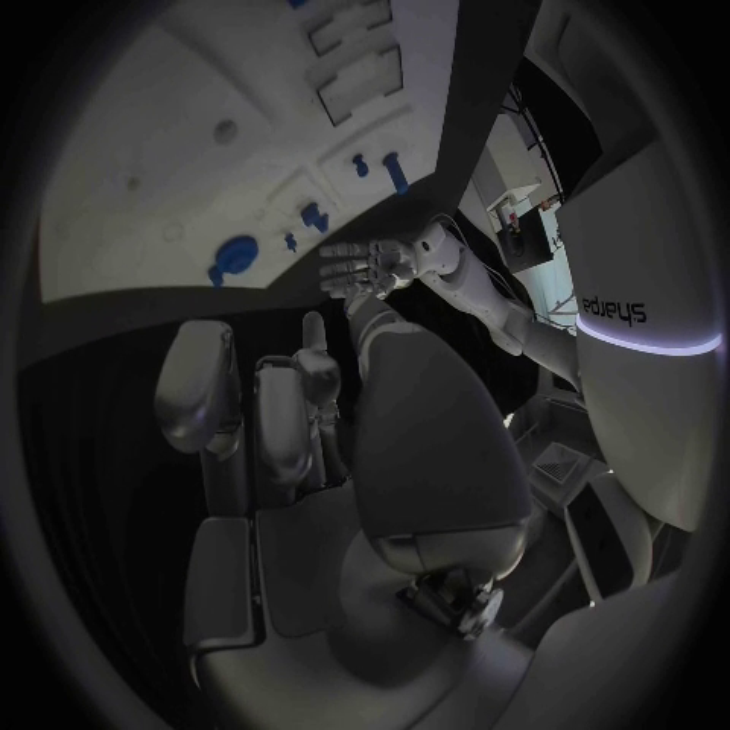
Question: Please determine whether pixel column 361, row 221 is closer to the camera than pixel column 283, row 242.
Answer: Nope.

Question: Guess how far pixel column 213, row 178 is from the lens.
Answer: Maybe 11.8 cm.

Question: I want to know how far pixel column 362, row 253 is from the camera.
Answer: Around 38.9 cm.

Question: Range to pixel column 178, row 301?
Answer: It's roughly 24.6 cm from the lens.

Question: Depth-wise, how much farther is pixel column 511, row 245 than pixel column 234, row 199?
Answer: About 122.0 cm further away.

